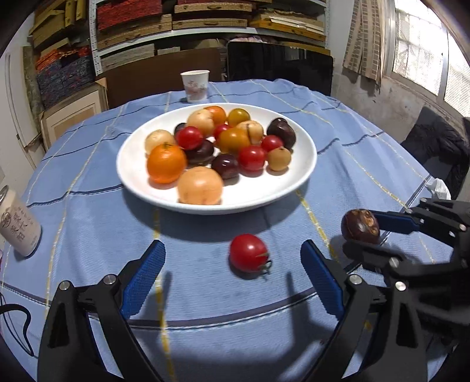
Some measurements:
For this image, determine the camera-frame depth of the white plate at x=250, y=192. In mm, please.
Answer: Approximately 187 mm.
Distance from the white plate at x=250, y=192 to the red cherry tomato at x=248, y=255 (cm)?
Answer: Approximately 7.8 cm.
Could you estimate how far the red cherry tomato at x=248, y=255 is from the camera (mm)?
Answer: Approximately 124 mm.
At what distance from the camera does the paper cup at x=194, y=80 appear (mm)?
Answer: Approximately 372 mm.
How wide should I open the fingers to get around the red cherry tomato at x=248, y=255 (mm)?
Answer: Approximately 29 mm.
